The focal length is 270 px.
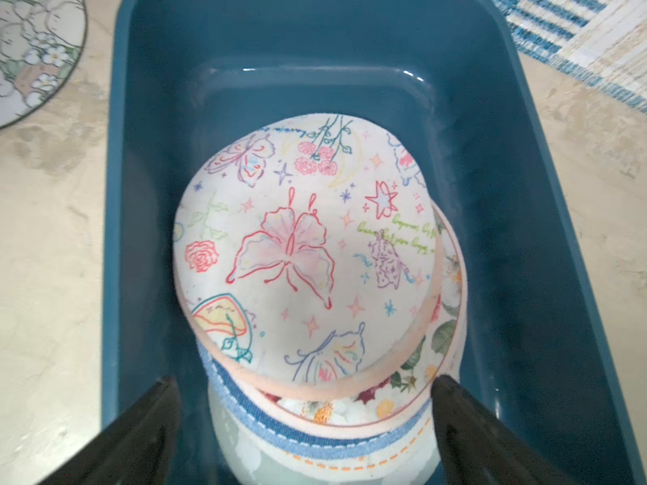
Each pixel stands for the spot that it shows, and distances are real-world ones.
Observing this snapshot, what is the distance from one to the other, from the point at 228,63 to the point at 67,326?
214 mm

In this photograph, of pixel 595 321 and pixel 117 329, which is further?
pixel 595 321

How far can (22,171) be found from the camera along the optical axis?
0.596ft

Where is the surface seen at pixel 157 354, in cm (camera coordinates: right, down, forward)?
(-8.8, 5.5, 13.8)

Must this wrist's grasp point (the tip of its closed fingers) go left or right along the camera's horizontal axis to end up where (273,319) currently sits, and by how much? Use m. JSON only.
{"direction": "left", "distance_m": 0.024}

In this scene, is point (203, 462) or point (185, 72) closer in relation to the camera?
point (203, 462)

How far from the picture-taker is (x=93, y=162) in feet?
0.630

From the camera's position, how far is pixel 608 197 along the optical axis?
28.1 cm

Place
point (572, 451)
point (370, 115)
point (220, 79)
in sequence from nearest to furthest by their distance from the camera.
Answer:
1. point (572, 451)
2. point (220, 79)
3. point (370, 115)

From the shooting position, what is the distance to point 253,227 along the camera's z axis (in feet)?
0.560

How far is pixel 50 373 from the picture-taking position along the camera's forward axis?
16.3 cm

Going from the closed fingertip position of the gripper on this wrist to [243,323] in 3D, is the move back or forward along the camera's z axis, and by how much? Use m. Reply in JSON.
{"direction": "forward", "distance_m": 0.058}

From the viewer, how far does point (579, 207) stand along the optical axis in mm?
271

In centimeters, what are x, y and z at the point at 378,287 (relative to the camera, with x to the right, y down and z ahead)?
(3.4, 2.7, 17.5)

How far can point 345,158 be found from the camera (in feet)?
0.644

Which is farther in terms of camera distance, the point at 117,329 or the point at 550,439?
the point at 550,439

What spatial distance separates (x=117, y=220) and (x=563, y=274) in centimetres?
24.7

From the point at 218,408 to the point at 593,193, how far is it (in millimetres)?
373

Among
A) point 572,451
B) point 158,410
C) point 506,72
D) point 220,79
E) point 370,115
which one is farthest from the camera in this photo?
point 370,115

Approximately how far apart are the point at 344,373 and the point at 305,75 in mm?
224

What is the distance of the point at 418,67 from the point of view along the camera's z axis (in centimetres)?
25.0

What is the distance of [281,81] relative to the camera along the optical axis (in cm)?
23.4

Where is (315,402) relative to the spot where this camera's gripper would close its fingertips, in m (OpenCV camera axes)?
(0.000, 0.040, 0.070)

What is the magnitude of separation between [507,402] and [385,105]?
0.790 feet

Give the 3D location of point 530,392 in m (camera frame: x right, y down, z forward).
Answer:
(0.137, 0.093, 0.192)

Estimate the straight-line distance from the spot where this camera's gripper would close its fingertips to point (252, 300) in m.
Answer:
0.075

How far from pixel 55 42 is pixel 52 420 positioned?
0.261 metres
